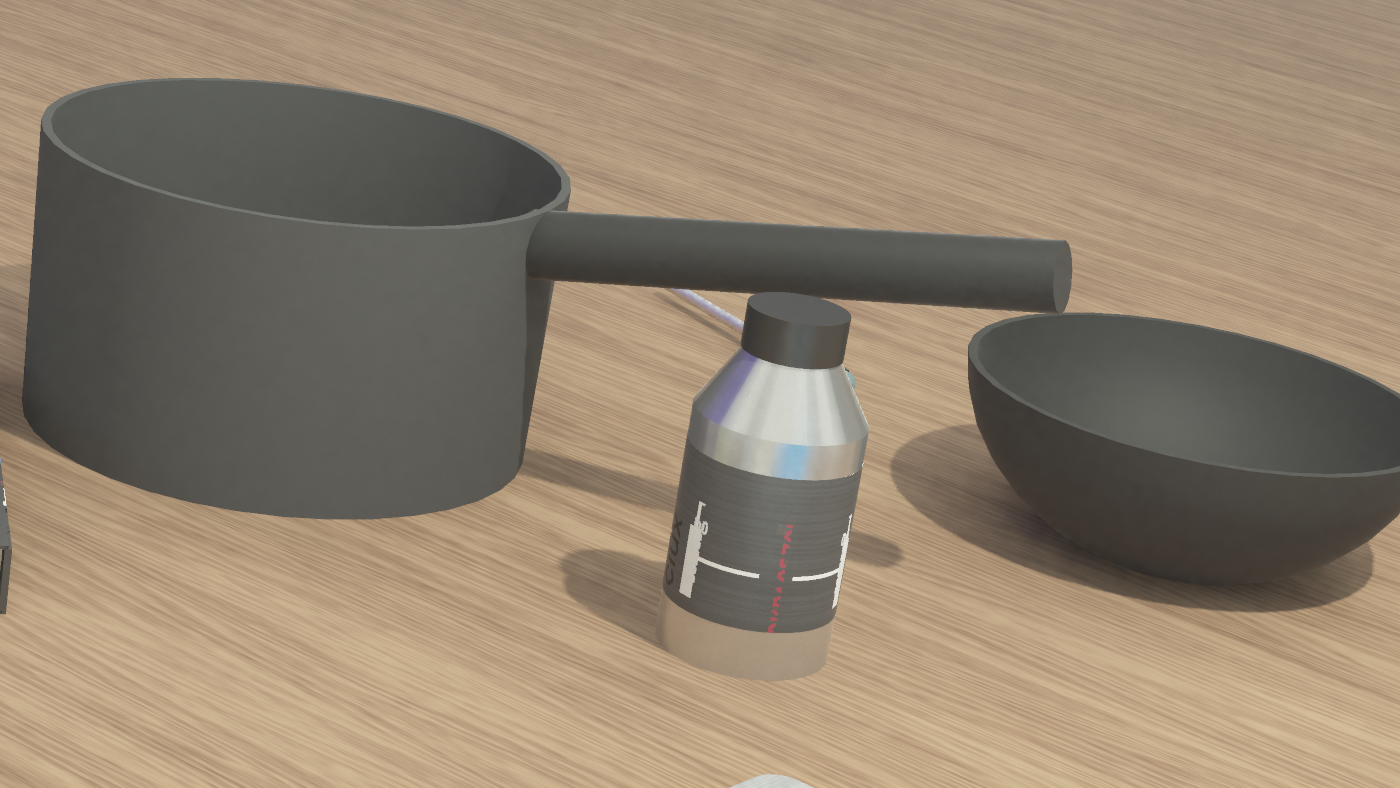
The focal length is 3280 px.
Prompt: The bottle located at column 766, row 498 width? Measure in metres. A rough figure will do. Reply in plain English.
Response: About 0.05 meters.

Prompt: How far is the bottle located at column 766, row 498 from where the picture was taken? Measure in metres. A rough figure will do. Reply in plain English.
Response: It's roughly 0.93 meters from the lens.

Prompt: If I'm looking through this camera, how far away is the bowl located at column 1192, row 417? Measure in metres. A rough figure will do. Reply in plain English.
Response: Close to 1.16 meters.

